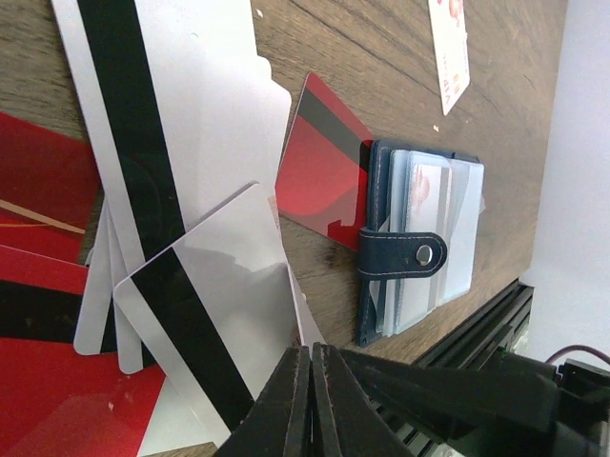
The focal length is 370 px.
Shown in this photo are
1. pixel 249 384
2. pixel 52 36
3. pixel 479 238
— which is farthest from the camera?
pixel 479 238

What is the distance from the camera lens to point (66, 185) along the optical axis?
7.9 centimetres

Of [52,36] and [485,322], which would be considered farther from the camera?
[485,322]

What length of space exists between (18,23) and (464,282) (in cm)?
27.8

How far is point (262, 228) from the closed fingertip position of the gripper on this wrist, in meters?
0.048

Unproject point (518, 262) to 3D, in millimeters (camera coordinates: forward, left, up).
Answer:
(529, -300, -44)

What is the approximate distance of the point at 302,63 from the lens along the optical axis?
0.132m

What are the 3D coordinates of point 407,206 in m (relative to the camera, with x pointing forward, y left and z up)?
(0.184, -0.049, 0.013)

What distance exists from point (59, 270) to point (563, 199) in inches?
29.03

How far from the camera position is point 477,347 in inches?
15.09

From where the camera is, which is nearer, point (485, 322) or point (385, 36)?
point (385, 36)

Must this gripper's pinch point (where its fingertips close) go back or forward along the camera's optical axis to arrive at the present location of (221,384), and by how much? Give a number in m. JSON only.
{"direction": "forward", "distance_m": 0.023}

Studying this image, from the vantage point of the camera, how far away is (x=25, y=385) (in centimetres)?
7.7

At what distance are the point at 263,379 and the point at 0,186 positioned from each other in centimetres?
9.8

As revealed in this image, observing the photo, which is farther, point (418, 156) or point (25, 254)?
point (418, 156)

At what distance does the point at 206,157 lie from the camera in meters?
0.103

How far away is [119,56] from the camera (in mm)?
83

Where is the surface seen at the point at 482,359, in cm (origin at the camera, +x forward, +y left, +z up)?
(38.9, -18.2, -13.4)

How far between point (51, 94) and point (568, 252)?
0.746 meters

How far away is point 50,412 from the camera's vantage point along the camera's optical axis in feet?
0.269

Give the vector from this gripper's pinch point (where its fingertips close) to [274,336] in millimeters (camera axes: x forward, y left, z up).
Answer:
(40, 13, -3)

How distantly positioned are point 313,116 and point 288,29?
0.100ft

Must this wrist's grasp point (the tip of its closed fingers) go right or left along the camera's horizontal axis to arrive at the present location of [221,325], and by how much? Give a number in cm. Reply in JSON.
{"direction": "left", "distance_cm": 2.7}

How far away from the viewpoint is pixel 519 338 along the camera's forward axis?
60.6cm

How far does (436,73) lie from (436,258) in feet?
0.387

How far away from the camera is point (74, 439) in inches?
3.41

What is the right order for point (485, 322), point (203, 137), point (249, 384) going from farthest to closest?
point (485, 322) → point (249, 384) → point (203, 137)
